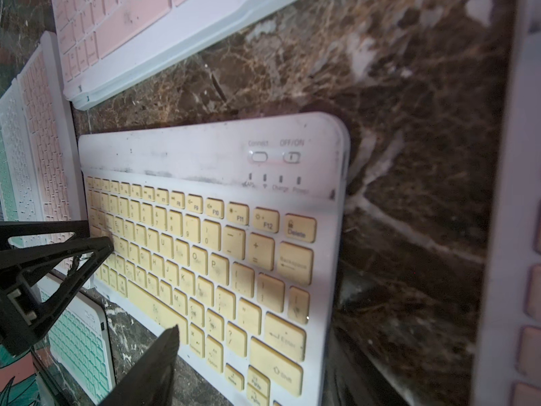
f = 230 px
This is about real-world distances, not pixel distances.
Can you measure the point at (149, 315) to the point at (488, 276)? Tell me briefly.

I'd say 194 millimeters.

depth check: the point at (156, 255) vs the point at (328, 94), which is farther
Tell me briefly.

Looks like the point at (156, 255).

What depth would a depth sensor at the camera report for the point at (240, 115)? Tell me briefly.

114 millimeters.

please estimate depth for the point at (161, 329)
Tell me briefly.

Somewhere near 159 millimeters.

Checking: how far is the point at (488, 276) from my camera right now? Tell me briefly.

It's roughly 73 millimeters from the lens.

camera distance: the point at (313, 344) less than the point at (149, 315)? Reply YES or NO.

YES

